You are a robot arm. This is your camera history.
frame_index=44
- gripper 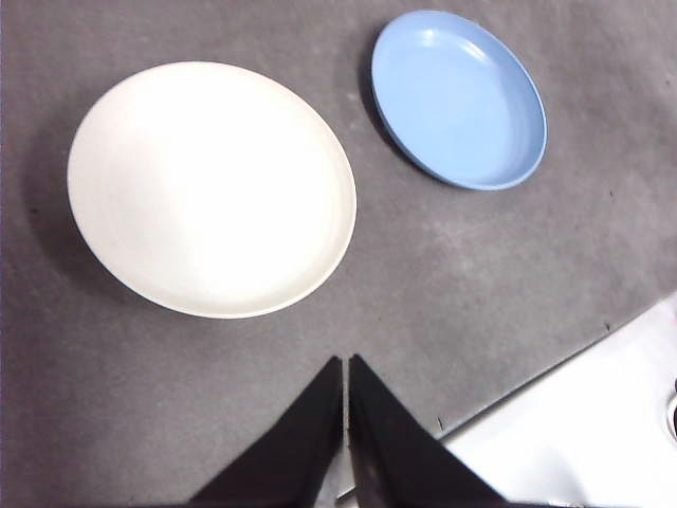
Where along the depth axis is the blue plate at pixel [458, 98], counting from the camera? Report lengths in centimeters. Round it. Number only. 50
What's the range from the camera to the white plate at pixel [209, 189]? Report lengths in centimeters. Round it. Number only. 37
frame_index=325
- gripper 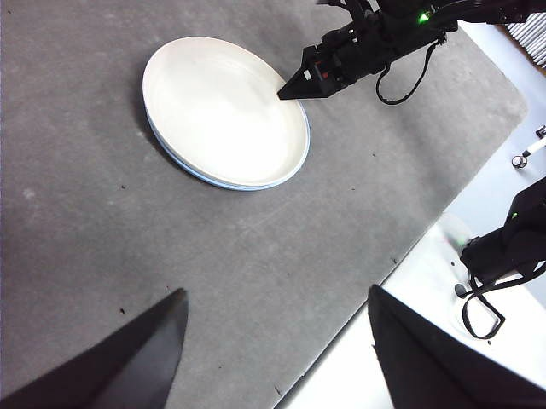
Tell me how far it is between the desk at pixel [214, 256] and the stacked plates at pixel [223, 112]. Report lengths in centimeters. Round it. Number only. 19
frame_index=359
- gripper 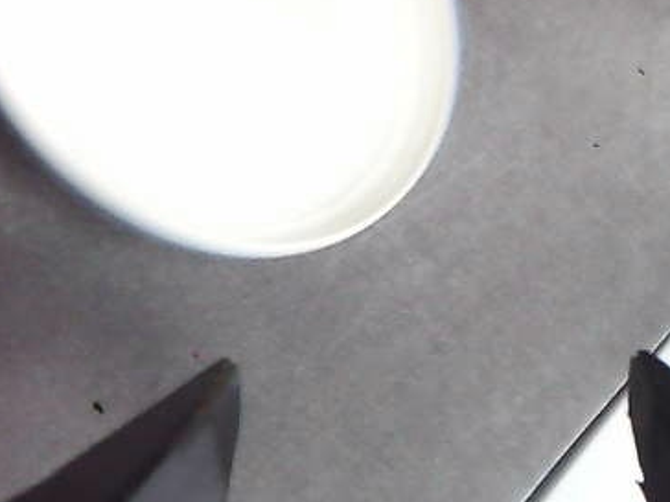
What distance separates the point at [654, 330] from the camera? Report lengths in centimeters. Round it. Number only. 46
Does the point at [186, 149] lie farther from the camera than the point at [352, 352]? no
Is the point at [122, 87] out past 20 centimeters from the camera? yes
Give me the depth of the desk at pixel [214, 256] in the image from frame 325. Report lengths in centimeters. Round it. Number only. 40
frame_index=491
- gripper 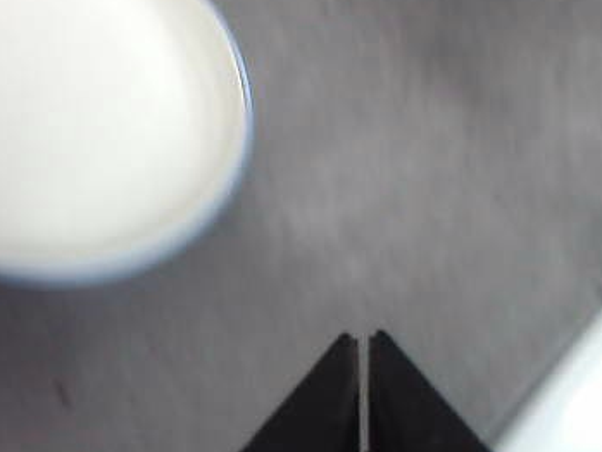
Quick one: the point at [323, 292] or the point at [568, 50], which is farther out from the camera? point at [568, 50]
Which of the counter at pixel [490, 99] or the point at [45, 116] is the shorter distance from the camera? point at [45, 116]
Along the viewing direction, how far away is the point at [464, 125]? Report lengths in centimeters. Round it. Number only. 51
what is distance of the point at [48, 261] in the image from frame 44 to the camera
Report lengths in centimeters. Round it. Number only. 31
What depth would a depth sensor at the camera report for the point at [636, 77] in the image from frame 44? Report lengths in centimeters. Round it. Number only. 65
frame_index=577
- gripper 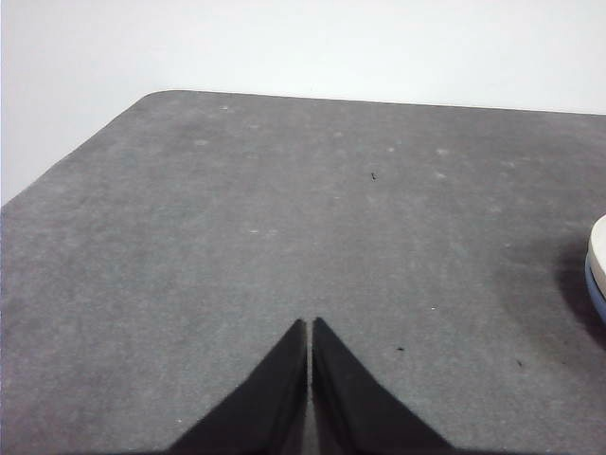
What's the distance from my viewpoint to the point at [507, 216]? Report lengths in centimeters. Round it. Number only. 42
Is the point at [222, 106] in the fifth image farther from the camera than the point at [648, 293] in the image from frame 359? yes
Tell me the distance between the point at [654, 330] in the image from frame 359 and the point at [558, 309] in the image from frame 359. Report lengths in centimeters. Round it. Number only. 6
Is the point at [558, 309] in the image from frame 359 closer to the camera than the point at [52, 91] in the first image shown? no
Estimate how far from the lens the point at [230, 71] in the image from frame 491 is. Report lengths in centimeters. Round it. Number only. 41
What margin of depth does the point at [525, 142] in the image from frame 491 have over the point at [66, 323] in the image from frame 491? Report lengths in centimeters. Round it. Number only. 15
